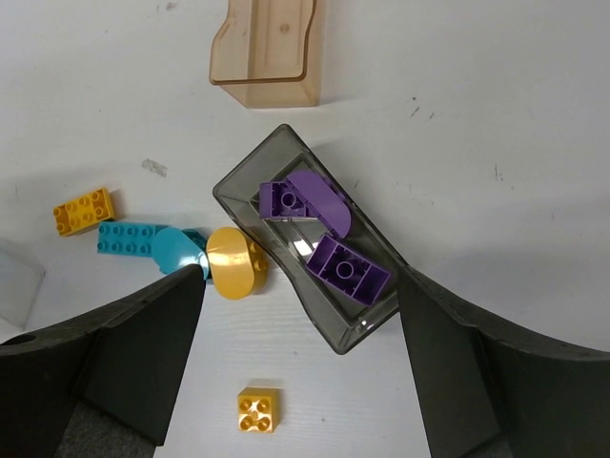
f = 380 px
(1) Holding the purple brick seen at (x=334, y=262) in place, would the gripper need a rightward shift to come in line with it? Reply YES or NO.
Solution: YES
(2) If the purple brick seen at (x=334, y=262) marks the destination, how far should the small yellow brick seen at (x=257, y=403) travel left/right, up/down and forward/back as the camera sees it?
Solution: Right: 6.4 centimetres / up: 12.3 centimetres / back: 2.4 centimetres
